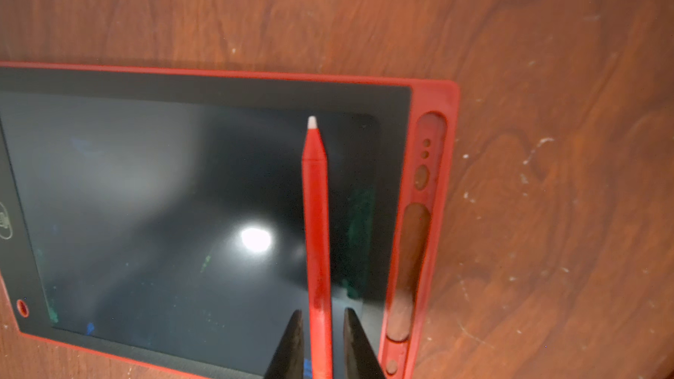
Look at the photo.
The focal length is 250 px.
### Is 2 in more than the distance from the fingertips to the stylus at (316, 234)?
yes

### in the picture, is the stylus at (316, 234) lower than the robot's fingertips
no

